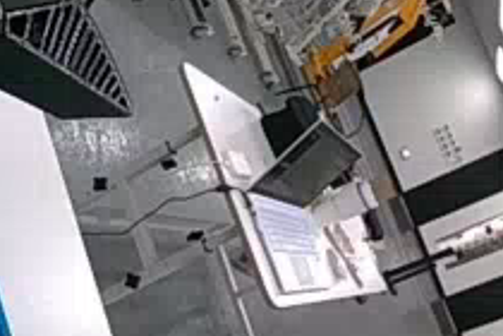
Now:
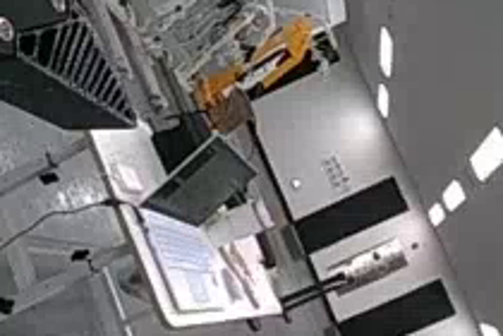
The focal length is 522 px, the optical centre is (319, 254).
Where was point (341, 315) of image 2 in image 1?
[449, 289]
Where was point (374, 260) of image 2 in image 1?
[486, 233]
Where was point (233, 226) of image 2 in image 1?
[338, 207]
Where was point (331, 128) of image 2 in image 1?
[445, 95]
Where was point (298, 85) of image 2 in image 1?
[410, 51]
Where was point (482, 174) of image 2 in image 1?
out of view
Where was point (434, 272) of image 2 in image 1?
out of view
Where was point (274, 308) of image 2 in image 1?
[377, 286]
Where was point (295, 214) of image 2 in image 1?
[404, 185]
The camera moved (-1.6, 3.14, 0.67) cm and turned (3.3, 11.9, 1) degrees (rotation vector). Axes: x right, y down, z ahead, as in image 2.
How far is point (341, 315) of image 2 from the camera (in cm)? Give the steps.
Match in image 1: (449, 289)
Lens distortion: small
Corrected for the turn = (449, 289) rotated by (-3.3, -11.9, -1) degrees = (339, 317)
Shift in x = 339 − 341 = -2 px, too small to triangulate
Depth ≈ 965.6 cm
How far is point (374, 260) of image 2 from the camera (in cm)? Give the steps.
Match in image 1: (486, 233)
Lens distortion: small
Corrected for the turn = (486, 233) rotated by (-3.3, -11.9, -1) degrees = (372, 262)
Shift in x = 372 − 374 = -2 px, too small to triangulate
Depth ≈ 949.3 cm
